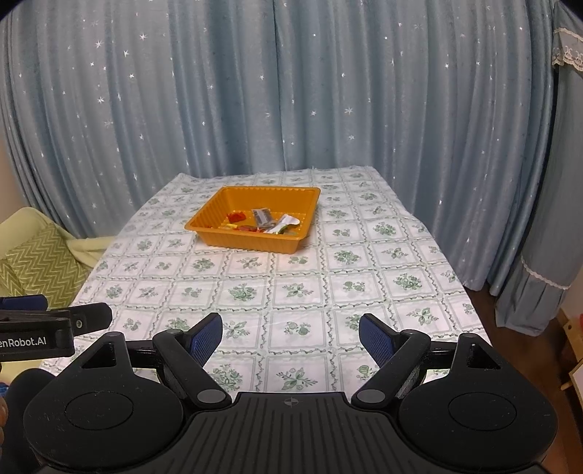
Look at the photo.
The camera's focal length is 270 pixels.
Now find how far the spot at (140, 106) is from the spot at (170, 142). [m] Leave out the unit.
0.208
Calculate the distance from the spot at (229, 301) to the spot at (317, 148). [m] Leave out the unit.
0.753
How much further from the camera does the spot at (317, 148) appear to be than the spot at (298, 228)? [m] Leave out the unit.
0.367
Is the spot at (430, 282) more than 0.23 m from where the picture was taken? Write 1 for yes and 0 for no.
1
